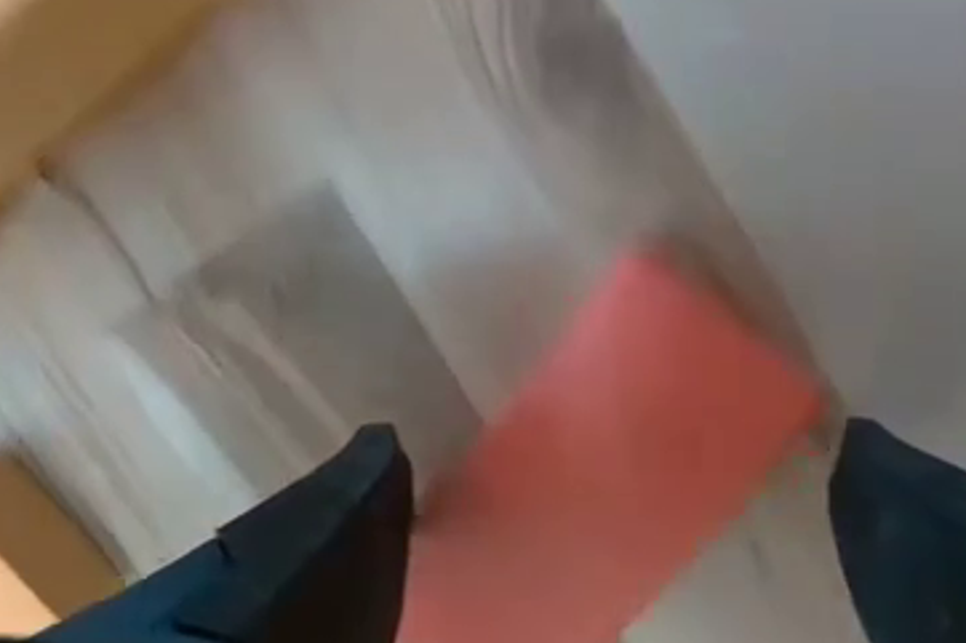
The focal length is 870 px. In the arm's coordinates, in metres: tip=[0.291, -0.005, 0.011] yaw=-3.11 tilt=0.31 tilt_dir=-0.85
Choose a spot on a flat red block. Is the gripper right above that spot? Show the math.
Flat red block: at (596, 486)
Where the gripper would land: (618, 470)
Error right in the image: about -0.003 m
Error up in the image: about -0.001 m
Image right, in the arm's axes = (cos(yaw), sin(yaw)) = (cos(-3.11), sin(-3.11)) = (-1.000, -0.032)
Image up, in the arm's axes = (-sin(yaw), cos(yaw)) = (0.032, -1.000)
Move = error right * image right + error up * image up = -0.003 * (-1.000, -0.032) + (-0.001) * (0.032, -1.000) = (0.003, 0.001) m
Target = tip + move = (0.291, -0.005) + (0.003, 0.001) = (0.294, -0.004) m
Length of the move = sqrt(0.003^2 + 0.001^2) = 0.003 m
Lined up (within 0.02 m)? 0.003 < 0.02, so yes
